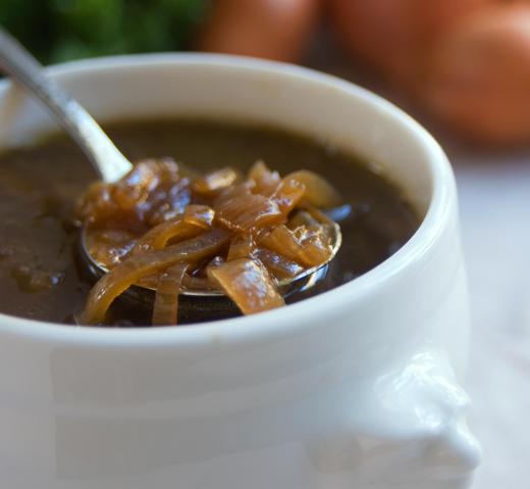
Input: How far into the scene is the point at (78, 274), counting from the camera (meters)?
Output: 0.245
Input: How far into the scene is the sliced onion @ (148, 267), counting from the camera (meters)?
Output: 0.230
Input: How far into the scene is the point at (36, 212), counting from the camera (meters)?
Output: 0.269
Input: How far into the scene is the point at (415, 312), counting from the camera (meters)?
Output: 0.216
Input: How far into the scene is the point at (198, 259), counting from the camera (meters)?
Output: 0.235
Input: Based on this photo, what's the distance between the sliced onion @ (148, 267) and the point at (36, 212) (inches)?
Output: 1.9
